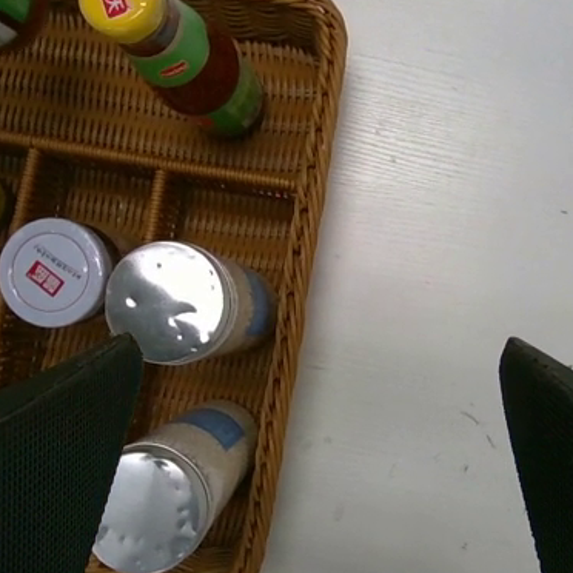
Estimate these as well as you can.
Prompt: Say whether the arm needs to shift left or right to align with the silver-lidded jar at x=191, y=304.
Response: Left

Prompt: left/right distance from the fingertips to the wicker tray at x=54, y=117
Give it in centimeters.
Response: Left 20.6 cm

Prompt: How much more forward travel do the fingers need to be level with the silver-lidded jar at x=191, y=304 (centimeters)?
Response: 8.4 cm

